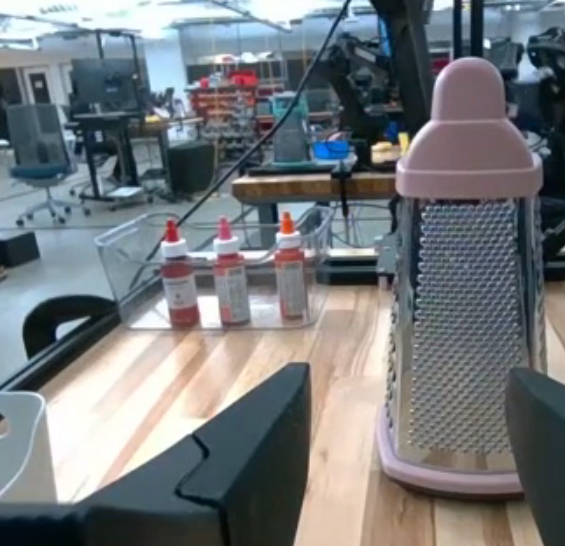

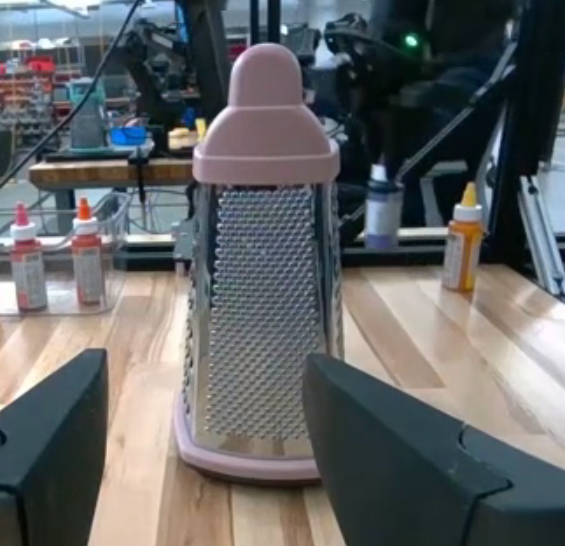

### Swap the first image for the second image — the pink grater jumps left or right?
Left

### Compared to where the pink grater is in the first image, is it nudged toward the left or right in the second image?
Left

